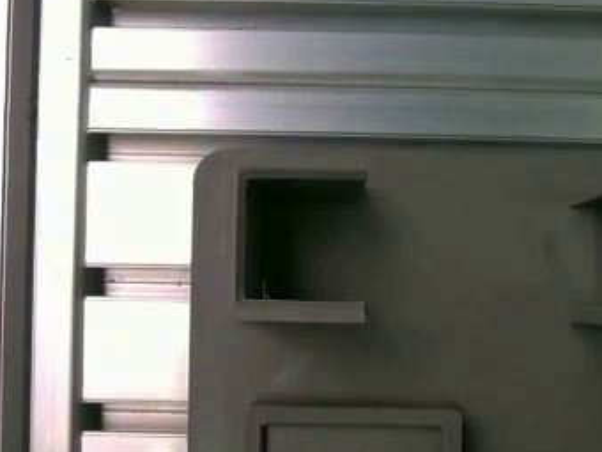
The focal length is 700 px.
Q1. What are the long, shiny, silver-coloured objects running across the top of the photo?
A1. Metal bars

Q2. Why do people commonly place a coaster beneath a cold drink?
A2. A coaster protects the furniture from moisture that forms on the outside of the glass.

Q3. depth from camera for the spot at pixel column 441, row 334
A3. The spot at pixel column 441, row 334 sits about 7.8 in away.

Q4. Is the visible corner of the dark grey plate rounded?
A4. Yes, it is rounded.

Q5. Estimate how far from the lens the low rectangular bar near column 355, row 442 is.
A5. The low rectangular bar near column 355, row 442 sits about 7.3 in away.

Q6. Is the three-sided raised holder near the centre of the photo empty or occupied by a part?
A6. The holder is empty, with no part sitting in it.

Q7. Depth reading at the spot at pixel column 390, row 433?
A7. 7.3 in or so.

